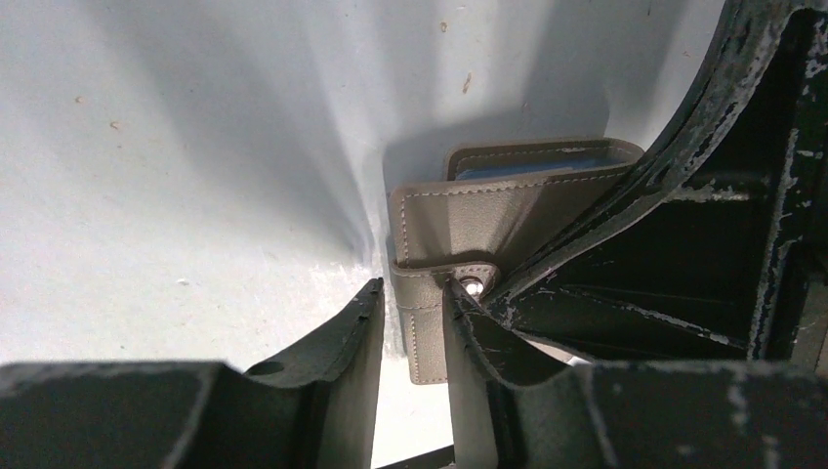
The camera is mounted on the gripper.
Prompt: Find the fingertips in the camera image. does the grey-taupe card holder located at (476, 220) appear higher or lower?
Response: The grey-taupe card holder located at (476, 220) is higher in the camera image.

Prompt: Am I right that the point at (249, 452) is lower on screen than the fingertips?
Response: Yes.

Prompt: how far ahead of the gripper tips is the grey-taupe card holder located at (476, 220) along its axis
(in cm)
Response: 1.3 centimetres more.

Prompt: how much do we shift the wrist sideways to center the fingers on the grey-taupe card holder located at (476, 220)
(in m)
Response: Looks like 0.021 metres to the right.

